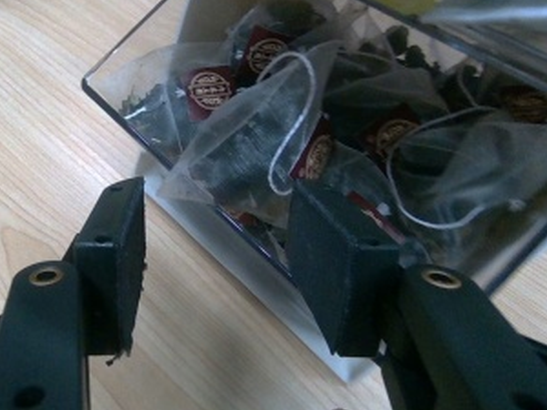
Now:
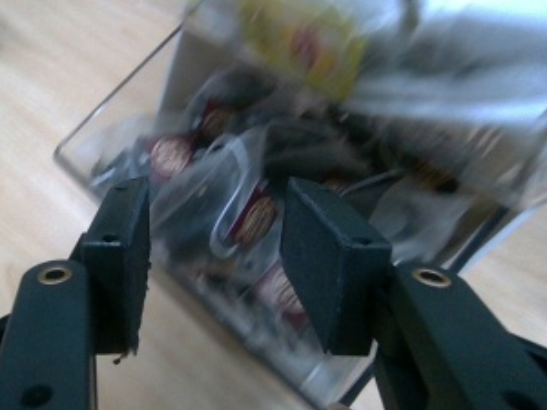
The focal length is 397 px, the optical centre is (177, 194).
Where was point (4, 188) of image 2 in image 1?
[2, 141]
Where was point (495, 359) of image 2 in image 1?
on the gripper
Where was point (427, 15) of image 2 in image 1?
out of view
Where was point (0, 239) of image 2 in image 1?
out of view
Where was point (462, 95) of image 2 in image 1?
out of view
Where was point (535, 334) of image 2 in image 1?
out of view
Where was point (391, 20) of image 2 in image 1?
out of view
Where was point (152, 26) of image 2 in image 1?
out of view
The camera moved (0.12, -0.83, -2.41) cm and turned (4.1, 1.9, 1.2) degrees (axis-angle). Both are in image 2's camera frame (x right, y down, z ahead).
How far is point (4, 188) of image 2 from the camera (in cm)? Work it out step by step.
Match in image 1: (2, 141)
Lens distortion: small
Without the rotation = (2, 141) rotated by (-4.1, -1.9, -1.2) degrees = (-14, 173)
Disparity in x = -14 - 4 = -18 px
Pixels from centre = -14 - 177 = -191 px
Depth = (focal length * move right - pixels from centre * move ahead) / disparity = (397 * 0.12 - (-191) * (-2.41)) / (-18) = (47.64 - 460.31) / (-18) = -412.67 / (-18) = 22.9 cm
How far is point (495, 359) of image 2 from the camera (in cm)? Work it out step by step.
Match in image 1: it moves with the camera, so can't triangulate
Depth ~ 5.2 cm
